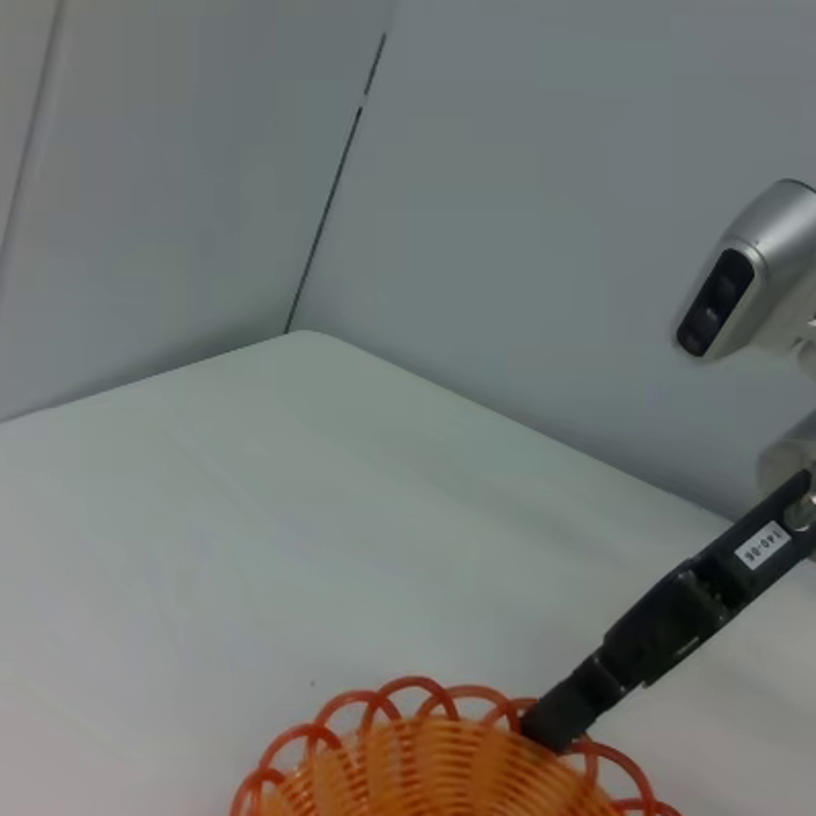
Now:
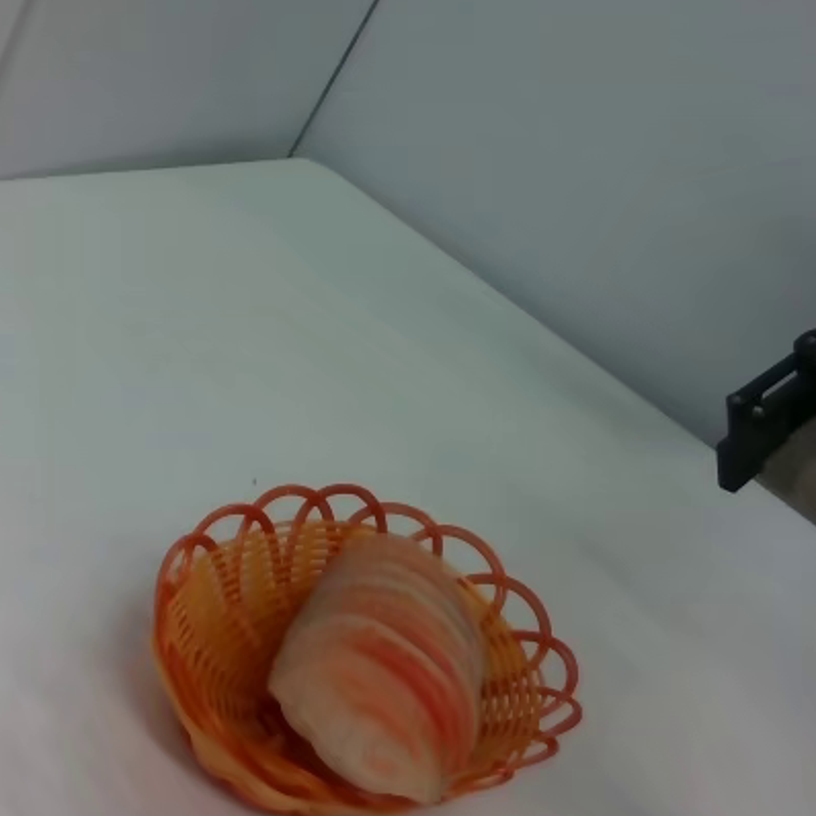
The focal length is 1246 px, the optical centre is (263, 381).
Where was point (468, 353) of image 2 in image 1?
[502, 494]
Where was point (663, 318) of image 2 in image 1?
[690, 419]
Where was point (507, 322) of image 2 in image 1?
[534, 453]
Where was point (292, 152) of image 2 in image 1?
[288, 326]
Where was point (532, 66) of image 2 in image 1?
[503, 200]
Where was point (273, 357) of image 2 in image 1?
[306, 542]
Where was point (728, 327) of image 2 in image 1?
[758, 416]
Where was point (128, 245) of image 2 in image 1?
[141, 456]
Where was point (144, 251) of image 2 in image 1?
[158, 458]
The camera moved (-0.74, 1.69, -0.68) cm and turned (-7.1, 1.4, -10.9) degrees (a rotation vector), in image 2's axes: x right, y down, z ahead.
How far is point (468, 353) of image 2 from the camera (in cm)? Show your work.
Same point in image 1: (502, 494)
Lens distortion: small
Corrected for the turn = (502, 494) rotated by (7.1, -1.4, 10.9) degrees = (459, 380)
Shift in y = 380 - 353 = 27 px
Pixels from centre = 380 - 381 = -1 px
Depth = (focal length · move down - pixels from centre · move ahead) / shift = (1246 · 1.69 - (-1) · (-0.68)) / 27 = (2105.74 - 0.68) / 27 = 2105.06 / 27 = 78.0 cm
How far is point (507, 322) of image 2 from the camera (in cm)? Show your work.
Same point in image 1: (534, 453)
Lens distortion: small
Corrected for the turn = (534, 453) rotated by (7.1, -1.4, 10.9) degrees = (498, 346)
Shift in y = 346 - 322 = 24 px
Pixels from centre = 346 - 381 = -35 px
Depth = (focal length · move down - pixels from centre · move ahead) / shift = (1246 · 1.69 - (-35) · (-0.68)) / 24 = (2105.74 - 23.8) / 24 = 2081.94 / 24 = 86.7 cm
